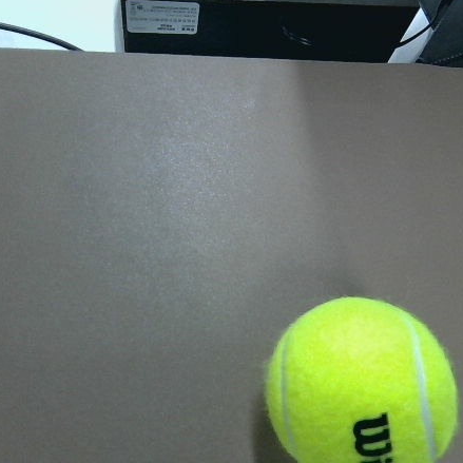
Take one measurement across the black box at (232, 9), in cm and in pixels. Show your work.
Real span: about 21.4 cm
Edges: (121, 9), (417, 9)
Span in pixels = 417 - 121 = 296 px
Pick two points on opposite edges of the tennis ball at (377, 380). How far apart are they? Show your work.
Real span: about 6.8 cm
Edges: (266, 380), (454, 380)
Span in pixels = 454 - 266 = 188 px
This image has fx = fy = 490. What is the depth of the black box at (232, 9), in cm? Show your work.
Depth = focal length * real span / span in pixels = 490 * 21.4 / 296 = 35.4 cm
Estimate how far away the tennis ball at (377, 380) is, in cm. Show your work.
Depth = focal length * real span / span in pixels = 490 * 6.8 / 188 = 17.7 cm
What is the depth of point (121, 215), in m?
0.233
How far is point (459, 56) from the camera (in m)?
0.383
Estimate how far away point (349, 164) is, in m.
0.274
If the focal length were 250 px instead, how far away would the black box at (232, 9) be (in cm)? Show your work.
Depth = focal length * real span / span in pixels = 250 * 21.4 / 296 = 18.1 cm
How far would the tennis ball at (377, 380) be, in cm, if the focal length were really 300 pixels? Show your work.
Depth = focal length * real span / span in pixels = 300 * 6.8 / 188 = 10.9 cm
